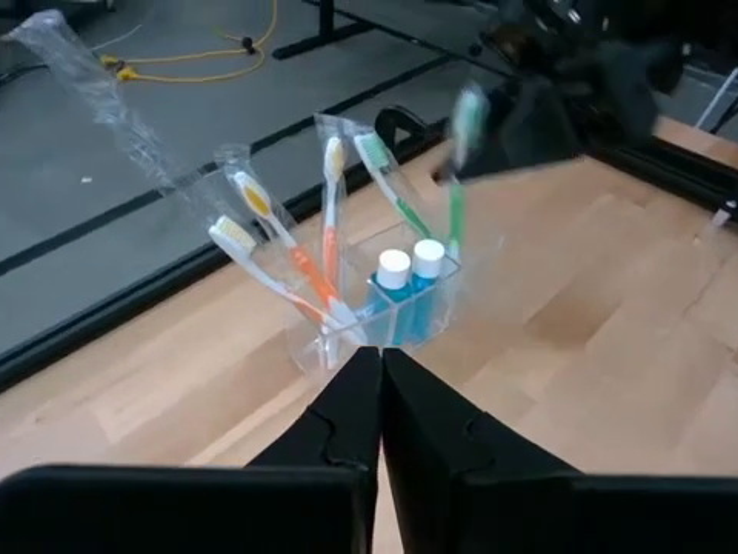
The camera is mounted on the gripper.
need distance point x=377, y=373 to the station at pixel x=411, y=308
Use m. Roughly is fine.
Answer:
0.3 m
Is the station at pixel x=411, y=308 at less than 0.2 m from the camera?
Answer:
No
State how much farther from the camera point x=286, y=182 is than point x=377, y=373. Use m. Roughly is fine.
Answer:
1.9 m
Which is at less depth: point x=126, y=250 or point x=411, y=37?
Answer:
Point x=126, y=250
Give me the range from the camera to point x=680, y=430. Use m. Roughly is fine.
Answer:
0.4 m
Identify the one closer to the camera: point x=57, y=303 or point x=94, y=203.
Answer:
Point x=57, y=303
